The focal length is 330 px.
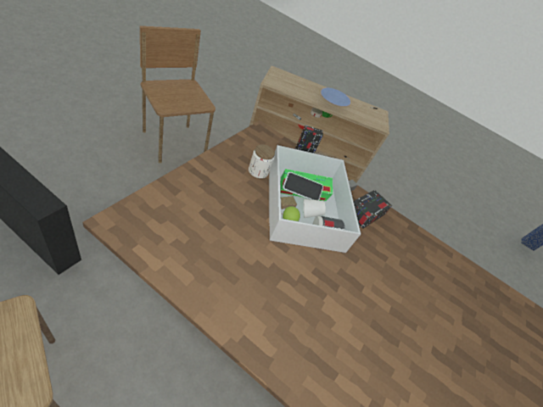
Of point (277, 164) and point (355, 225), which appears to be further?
point (277, 164)

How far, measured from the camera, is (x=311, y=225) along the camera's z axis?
3.653 ft

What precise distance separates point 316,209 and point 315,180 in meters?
0.142

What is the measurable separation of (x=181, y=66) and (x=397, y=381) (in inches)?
94.71

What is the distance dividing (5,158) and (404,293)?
1.909 m

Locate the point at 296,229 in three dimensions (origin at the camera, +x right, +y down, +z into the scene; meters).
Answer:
(0.087, 0.090, 1.127)

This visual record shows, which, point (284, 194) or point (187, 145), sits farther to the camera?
point (187, 145)

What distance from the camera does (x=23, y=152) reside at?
2254 millimetres

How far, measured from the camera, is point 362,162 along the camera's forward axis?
2.439 m

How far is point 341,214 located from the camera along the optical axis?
132.1cm

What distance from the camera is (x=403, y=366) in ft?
3.274

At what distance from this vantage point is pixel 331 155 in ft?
7.859

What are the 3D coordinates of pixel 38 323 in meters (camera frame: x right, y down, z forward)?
(-0.868, 0.447, 1.214)

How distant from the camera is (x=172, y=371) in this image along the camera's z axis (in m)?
1.634

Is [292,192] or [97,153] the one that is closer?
[292,192]

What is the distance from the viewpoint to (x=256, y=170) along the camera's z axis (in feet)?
4.394

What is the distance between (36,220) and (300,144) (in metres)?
1.214
